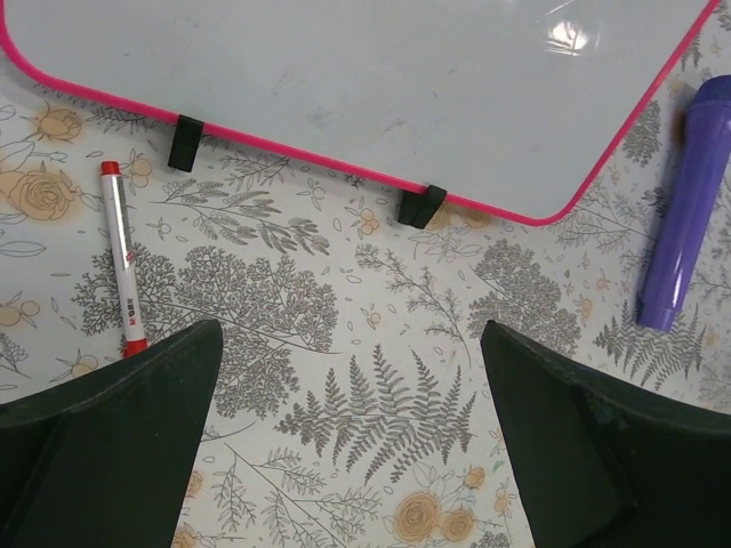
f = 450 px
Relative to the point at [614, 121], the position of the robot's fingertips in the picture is lower.
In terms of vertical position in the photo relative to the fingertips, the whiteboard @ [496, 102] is further up.
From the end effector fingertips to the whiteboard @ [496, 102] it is 18.6 cm.
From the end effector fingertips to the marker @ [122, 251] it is 16.5 cm.
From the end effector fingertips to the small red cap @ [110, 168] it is 18.0 cm.
